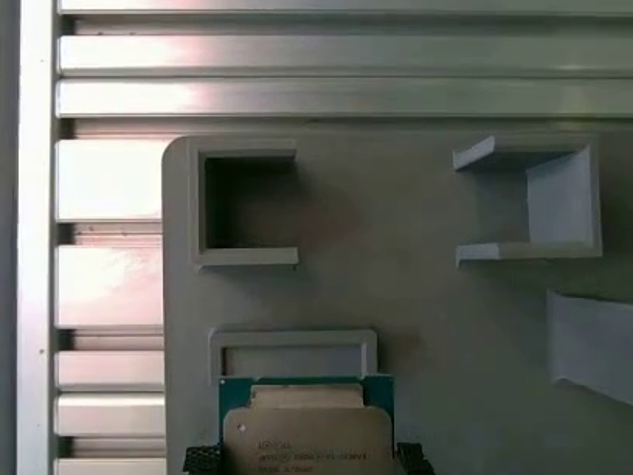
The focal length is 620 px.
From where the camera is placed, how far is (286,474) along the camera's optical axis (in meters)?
0.152

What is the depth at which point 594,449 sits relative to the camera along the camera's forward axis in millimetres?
234

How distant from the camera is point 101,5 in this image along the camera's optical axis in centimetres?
22.8

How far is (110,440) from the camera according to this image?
225 millimetres

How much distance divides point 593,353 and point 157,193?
0.529 feet

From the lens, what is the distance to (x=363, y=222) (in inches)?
8.98

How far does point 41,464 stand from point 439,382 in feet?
0.494

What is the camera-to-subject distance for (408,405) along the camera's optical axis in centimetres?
22.7

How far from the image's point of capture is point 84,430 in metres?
0.224

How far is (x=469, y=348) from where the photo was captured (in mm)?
230

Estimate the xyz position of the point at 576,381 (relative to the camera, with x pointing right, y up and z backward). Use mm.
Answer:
(90, -50, -221)

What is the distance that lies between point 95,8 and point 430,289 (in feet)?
0.541

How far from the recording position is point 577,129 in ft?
0.797

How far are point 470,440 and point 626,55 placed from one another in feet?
0.521

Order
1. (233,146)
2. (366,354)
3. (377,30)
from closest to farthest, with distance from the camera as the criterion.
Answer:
1. (233,146)
2. (366,354)
3. (377,30)

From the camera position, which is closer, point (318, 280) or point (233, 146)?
point (233, 146)

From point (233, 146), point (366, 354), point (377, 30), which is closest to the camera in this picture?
point (233, 146)

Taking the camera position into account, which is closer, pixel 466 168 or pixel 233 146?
pixel 233 146

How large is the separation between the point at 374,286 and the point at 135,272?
0.292ft

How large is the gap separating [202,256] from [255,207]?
0.154ft

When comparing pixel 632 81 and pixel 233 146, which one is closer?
pixel 233 146

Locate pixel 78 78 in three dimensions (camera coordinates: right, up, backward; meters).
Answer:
(-0.091, 0.061, -0.228)

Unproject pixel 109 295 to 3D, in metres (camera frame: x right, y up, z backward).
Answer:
(-0.078, -0.022, -0.226)
